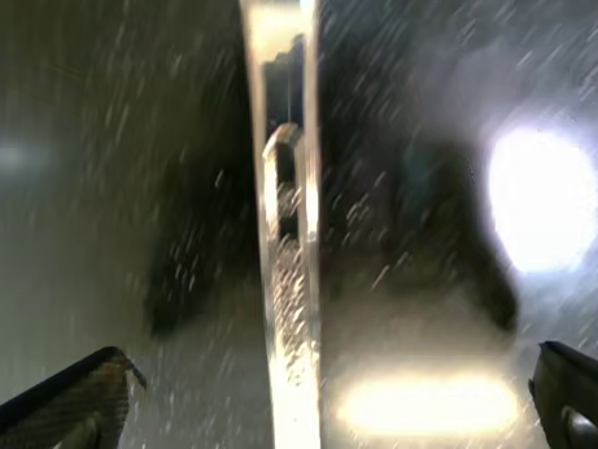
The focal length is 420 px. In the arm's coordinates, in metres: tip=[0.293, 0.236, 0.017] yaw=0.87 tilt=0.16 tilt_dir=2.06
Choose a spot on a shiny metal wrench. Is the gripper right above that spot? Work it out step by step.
Shiny metal wrench: pixel (280, 243)
Where the gripper would land: (322, 345)
Error right in the image ~ -0.009 m
Error up in the image ~ 0.028 m
Image right, in the arm's axes = (cos(yaw), sin(yaw)) = (cos(0.87), sin(0.87)) = (0.645, 0.764)
Image up, in the arm's axes = (-sin(yaw), cos(yaw)) = (-0.764, 0.645)
Move = error right * image right + error up * image up = -0.009 * (0.645, 0.764) + 0.028 * (-0.764, 0.645) = (-0.027, 0.011) m
New position = tip + move = (0.293, 0.236) + (-0.027, 0.011) = (0.266, 0.247) m
Distance to move = sqrt((-0.027)**2 + 0.011**2) = 0.029 m
Lined up (within 0.02 m)? 0.029 >= 0.02, so no
